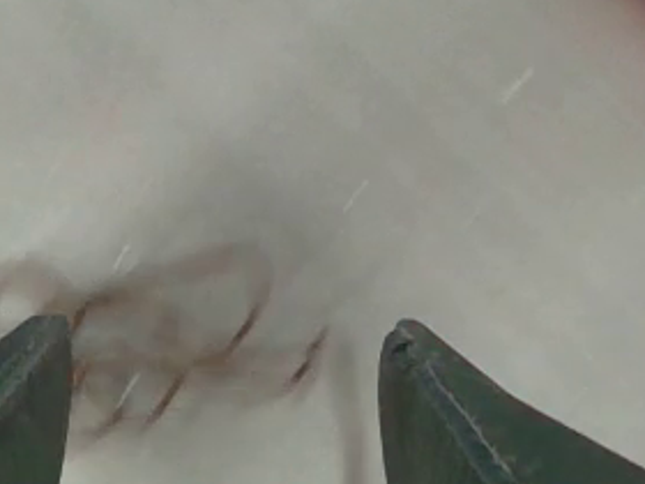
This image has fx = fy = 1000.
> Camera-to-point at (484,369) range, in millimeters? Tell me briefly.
Somewhere near 259 millimetres.
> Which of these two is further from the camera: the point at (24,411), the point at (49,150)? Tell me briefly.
The point at (49,150), I'd say.
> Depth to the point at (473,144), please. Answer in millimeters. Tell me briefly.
Approximately 261 millimetres.
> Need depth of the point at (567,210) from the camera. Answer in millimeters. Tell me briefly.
Close to 263 millimetres.
